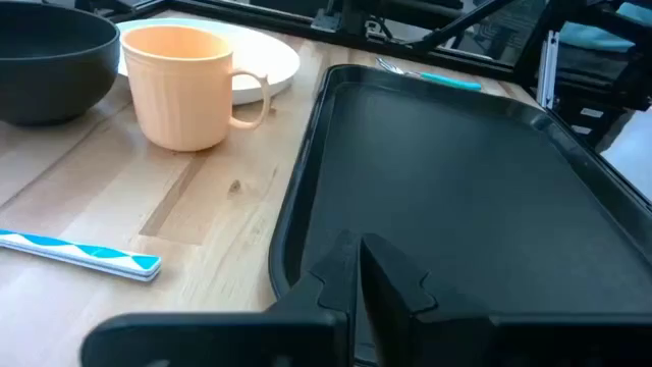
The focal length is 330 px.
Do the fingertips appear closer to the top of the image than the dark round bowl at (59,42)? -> no
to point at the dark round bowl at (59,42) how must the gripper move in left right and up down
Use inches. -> left 10.9, then up 3.1
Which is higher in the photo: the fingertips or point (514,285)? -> the fingertips
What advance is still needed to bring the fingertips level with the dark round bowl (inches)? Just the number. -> 10.0
